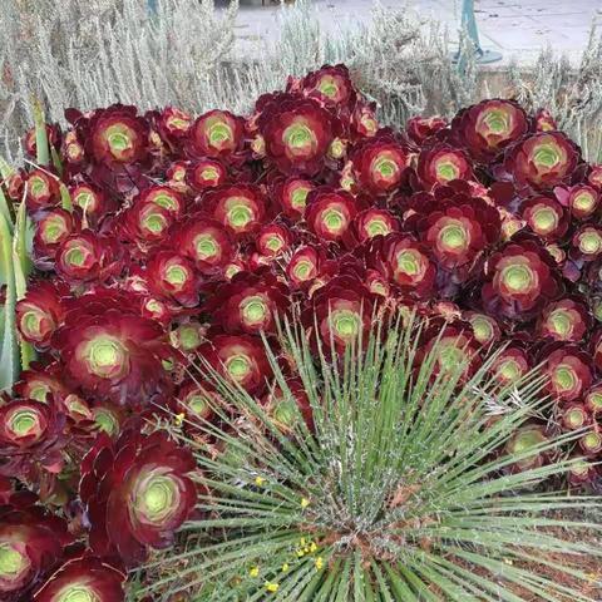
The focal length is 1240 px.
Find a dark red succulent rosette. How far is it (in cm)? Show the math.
Position in the image: (136, 493)
Edge pixels: (119, 556), (152, 434)
Apparent size = √((152 − 119)² + (556 − 434)²) = 126 px
Physical size ≈ 19.1 cm
Depth = focal length × physical size / apparent size = 1240 × 19.1 / 126 = 188.0 cm
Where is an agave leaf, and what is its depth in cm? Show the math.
Position in the image: (23, 270)
Edge pixels: (21, 202), (25, 369)
Apparent size = √((25 − 21)² + (369 − 202)²) = 167 px
Physical size ≈ 31.4 cm
Depth = focal length × physical size / apparent size = 1240 × 31.4 / 167 = 233.1 cm
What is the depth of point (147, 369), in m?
2.06
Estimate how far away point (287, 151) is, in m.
2.49
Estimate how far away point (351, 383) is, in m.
1.99
